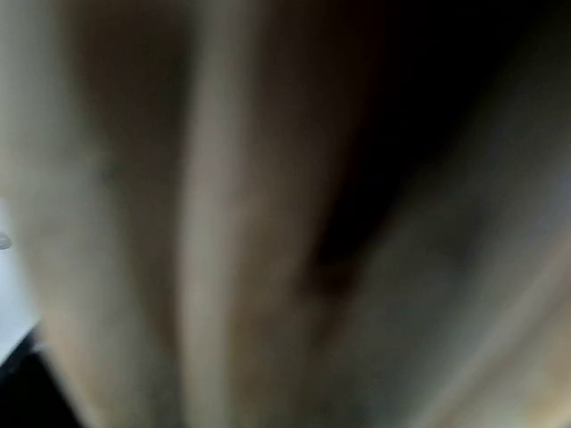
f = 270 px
(1) Straight-line distance, the spot at (563, 84) to the spot at (548, 37)? (in inches)
Solution: 0.6
(2) Compute the depth of the spot at (563, 84) in camera coordinates. (in inches)
Solution: 3.1
(3) Would you say the spot at (548, 37) sits under 5 inches away from the camera?
Solution: Yes
